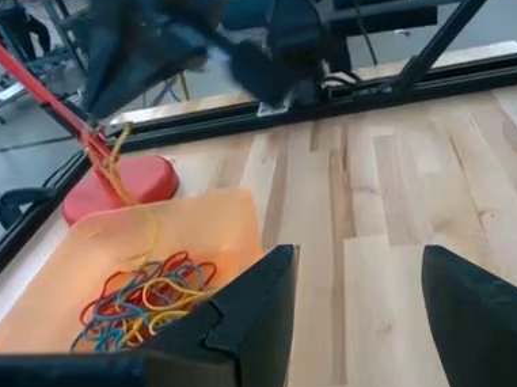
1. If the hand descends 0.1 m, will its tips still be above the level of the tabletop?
yes
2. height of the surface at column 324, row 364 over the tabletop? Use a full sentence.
Measured up from the tabletop, the surface at column 324, row 364 is at 0.000 m.
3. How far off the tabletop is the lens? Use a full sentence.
The camera is 0.292 m above the tabletop.
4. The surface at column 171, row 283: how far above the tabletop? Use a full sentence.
Relative to the tabletop, the height of the surface at column 171, row 283 is 0.016 m.
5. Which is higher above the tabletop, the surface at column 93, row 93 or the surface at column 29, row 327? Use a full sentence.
Of the surface at column 93, row 93 and the surface at column 29, row 327, the surface at column 93, row 93 is higher.
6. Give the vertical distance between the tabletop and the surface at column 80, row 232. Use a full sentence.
Relative to the tabletop, the height of the surface at column 80, row 232 is 0.056 m.
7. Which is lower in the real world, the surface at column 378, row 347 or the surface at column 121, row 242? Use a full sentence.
The one that's lower is the surface at column 378, row 347.
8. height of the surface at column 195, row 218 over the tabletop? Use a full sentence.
The surface at column 195, row 218 is 0.043 m above the tabletop.
